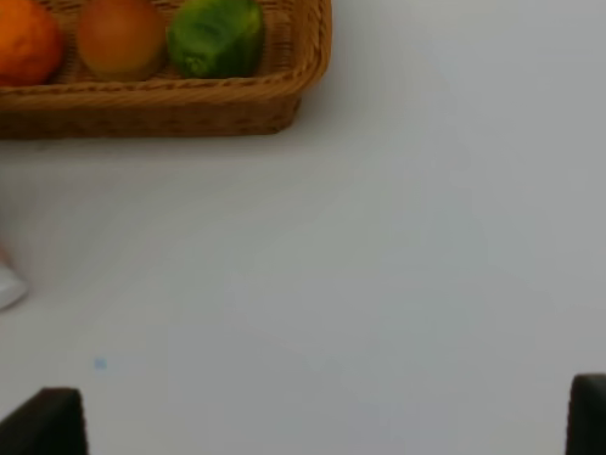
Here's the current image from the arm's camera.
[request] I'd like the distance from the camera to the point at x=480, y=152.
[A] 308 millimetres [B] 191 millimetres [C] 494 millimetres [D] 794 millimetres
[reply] C
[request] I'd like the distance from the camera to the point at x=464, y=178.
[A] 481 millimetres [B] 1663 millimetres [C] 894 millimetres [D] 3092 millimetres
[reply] A
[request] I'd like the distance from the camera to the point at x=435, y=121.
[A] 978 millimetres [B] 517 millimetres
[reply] B
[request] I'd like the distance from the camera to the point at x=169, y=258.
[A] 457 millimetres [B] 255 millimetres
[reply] A
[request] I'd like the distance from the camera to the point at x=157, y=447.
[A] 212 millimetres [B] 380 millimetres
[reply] B
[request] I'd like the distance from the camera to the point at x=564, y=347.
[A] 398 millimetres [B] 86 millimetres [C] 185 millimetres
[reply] A
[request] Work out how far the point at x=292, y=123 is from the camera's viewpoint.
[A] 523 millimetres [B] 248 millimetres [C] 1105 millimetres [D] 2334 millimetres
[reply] A
